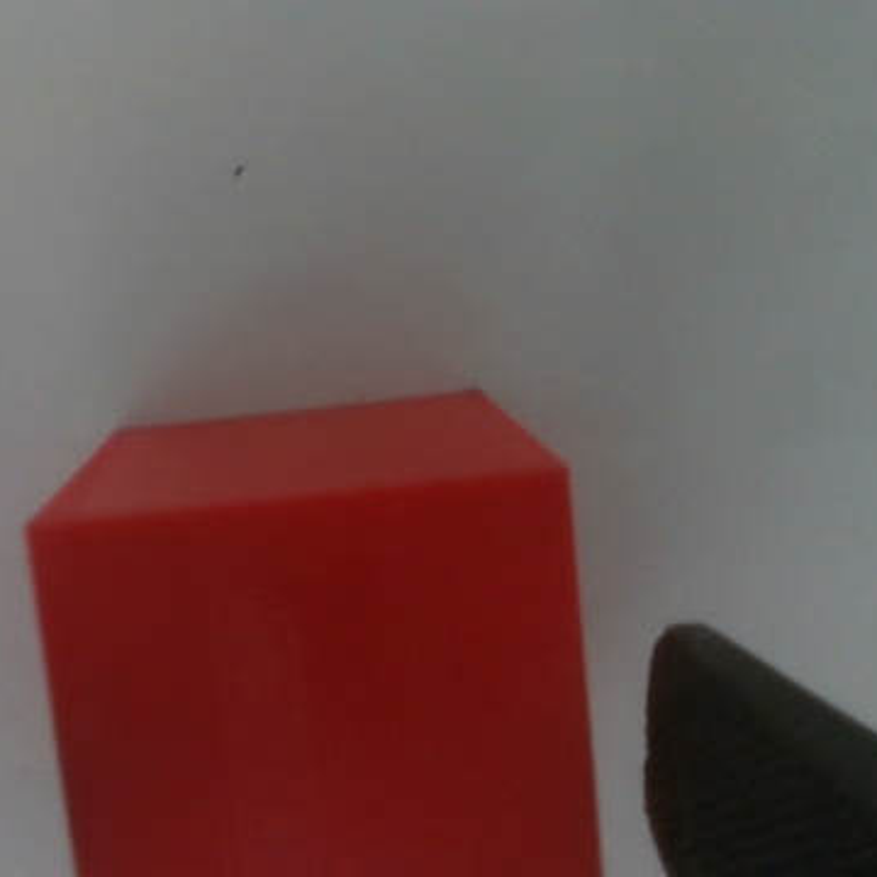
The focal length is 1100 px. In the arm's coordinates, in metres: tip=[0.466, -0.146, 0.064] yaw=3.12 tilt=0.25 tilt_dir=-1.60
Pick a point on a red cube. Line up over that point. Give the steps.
Red cube: at (313, 644)
Where the gripper would land: (334, 709)
Gap right in the image ≈ -0.001 m
Gap up in the image ≈ 0.011 m
Image right, in the arm's axes = (cos(yaw), sin(yaw)) = (cos(3.12), sin(3.12)) = (-1.000, 0.022)
Image up, in the arm's axes = (-sin(yaw), cos(yaw)) = (-0.022, -1.000)
Move = gap right × image right + gap up × image up = -0.001 × (-1.000, 0.022) + 0.011 × (-0.022, -1.000) = (0.001, -0.011) m
New position = tip + move = (0.466, -0.146) + (0.001, -0.011) = (0.467, -0.157) m
Distance to move = √(0.001² + (-0.011)²) = 0.011 m
Lined up to begin with (within 0.02 m)? 0.011 < 0.02, so yes
